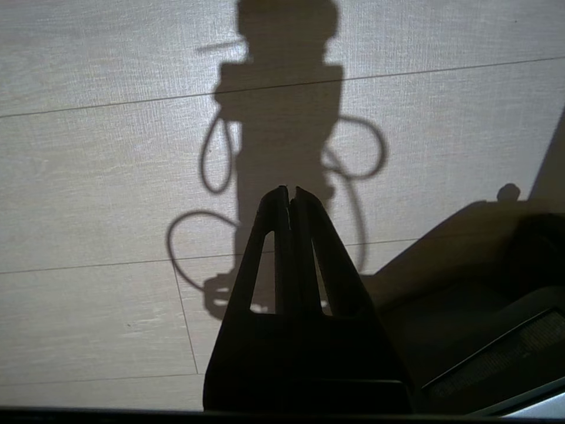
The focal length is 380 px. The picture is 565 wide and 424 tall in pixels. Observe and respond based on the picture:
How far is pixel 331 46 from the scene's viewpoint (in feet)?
1.300

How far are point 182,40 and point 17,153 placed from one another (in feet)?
0.772

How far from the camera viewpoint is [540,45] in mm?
407

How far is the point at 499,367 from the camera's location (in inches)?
11.60

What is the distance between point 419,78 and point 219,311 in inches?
14.78

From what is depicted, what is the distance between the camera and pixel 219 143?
16.87 inches

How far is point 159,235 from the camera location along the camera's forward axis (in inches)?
18.49

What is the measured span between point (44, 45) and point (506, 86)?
1.591 ft

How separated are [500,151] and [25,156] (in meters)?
0.543

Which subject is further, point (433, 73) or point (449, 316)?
point (449, 316)

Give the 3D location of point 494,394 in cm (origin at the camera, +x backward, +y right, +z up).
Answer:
(-28.2, 15.1, -13.0)

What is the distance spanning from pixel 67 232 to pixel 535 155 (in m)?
0.562

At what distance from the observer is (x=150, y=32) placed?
1.253 ft

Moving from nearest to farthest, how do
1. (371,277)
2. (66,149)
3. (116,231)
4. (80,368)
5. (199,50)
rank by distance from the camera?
(199,50), (66,149), (116,231), (371,277), (80,368)

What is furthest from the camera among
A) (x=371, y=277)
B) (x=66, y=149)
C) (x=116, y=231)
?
(x=371, y=277)

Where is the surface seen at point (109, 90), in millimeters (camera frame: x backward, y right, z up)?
(-401, -187, 130)

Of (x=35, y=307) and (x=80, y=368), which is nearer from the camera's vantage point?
(x=35, y=307)

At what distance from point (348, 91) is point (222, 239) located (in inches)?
8.89

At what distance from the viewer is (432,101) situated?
1.390ft

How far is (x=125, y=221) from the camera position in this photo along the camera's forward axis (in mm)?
461

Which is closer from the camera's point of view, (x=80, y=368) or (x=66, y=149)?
(x=66, y=149)

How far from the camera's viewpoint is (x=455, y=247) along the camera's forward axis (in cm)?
49.3

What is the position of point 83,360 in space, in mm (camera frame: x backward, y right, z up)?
(-554, -301, -224)
